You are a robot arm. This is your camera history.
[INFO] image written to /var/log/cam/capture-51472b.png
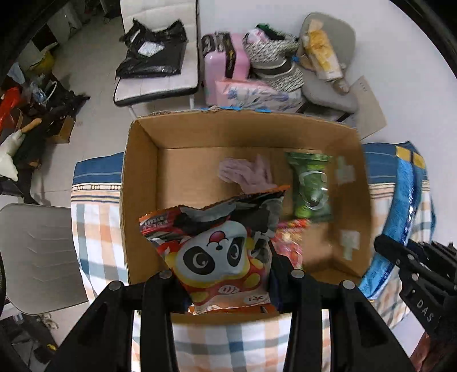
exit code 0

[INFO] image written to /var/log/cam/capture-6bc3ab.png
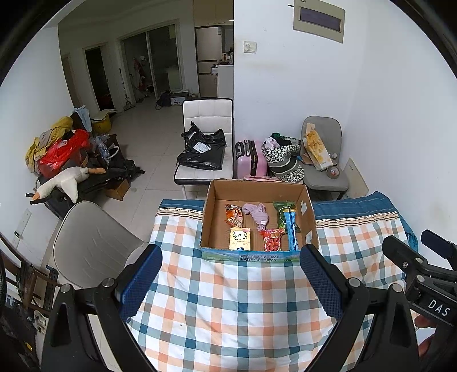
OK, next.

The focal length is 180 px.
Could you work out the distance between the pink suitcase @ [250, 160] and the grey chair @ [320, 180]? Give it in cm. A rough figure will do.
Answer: 54
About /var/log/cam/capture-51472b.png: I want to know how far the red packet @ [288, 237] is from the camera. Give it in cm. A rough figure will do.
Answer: 26
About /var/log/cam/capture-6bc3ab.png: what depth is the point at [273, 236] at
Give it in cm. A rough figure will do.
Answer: 54
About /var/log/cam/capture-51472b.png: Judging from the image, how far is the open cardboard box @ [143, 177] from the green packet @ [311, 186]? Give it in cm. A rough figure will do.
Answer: 25
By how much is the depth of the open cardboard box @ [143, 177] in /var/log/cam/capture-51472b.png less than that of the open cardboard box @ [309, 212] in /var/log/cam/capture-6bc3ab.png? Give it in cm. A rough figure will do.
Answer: 31
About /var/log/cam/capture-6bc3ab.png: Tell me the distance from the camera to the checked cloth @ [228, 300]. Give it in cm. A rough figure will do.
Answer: 43
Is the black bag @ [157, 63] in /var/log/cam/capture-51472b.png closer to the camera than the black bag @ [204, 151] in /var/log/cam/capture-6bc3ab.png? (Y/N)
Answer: Y
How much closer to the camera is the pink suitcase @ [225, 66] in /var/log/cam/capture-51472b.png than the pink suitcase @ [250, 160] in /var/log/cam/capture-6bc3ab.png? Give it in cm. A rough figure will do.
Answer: 57
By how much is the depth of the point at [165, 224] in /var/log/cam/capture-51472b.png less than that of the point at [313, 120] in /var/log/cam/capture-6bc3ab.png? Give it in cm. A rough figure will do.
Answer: 111
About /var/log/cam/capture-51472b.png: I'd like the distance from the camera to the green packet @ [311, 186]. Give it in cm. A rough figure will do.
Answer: 26
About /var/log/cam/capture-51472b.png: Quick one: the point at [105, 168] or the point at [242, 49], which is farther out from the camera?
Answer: point at [242, 49]
